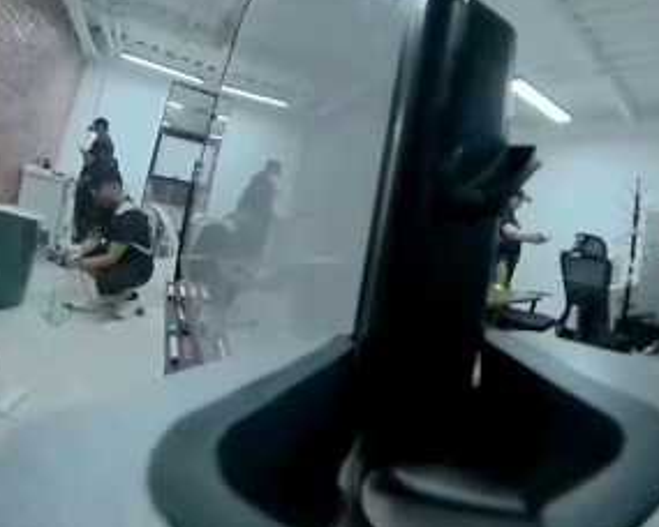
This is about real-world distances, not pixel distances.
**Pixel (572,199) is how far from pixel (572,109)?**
Around 101 cm

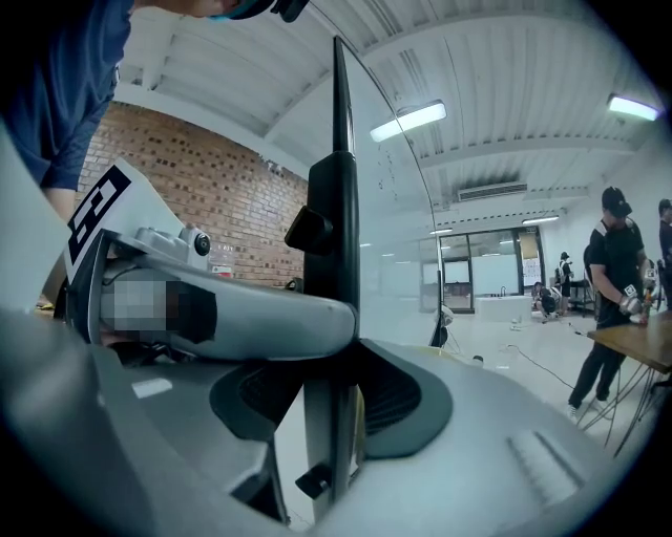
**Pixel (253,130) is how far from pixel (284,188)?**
Around 69 cm

